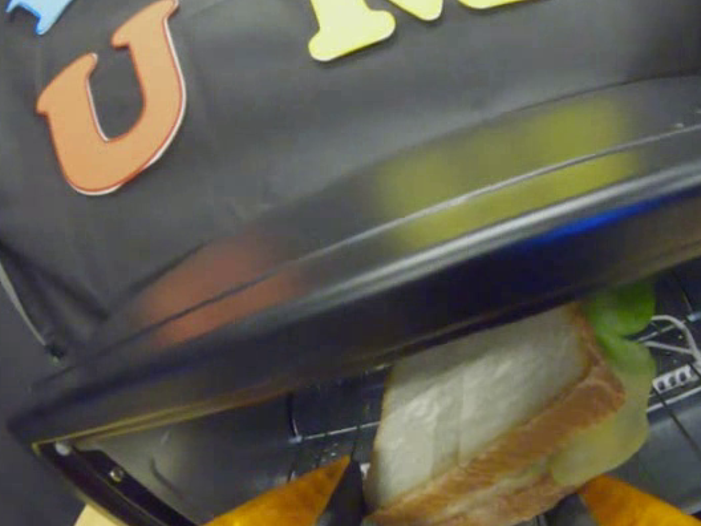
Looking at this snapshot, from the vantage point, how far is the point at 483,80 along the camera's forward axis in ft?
1.590

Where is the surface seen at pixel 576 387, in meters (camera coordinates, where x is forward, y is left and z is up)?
(0.081, -0.048, -0.031)

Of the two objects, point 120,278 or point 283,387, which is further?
point 120,278

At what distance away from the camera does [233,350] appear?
0.217 feet

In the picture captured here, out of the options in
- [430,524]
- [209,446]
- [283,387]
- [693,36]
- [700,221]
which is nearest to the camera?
[700,221]

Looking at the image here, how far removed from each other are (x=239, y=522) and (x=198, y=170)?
568 mm

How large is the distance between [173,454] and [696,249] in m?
0.173

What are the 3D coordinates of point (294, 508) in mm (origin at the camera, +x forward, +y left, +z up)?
(105, 21, -78)

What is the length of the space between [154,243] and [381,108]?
39.1 cm

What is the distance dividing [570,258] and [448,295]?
17mm

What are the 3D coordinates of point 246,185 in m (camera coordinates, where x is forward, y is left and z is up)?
(0.570, 0.144, 0.120)

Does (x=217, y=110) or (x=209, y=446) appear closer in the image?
(x=209, y=446)

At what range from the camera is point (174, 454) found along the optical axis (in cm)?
14.3

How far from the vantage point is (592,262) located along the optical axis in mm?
50

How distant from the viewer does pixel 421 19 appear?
49.0cm

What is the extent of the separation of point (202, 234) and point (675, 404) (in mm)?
587

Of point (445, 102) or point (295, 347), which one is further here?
point (445, 102)

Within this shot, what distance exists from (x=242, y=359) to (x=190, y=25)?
2.353ft

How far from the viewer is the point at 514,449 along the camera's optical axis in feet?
0.292

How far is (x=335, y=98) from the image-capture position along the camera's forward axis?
0.528m

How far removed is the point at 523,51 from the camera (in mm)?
467

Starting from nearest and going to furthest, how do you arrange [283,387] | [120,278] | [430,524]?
[283,387] < [430,524] < [120,278]

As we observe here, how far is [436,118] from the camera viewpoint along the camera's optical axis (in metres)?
0.505
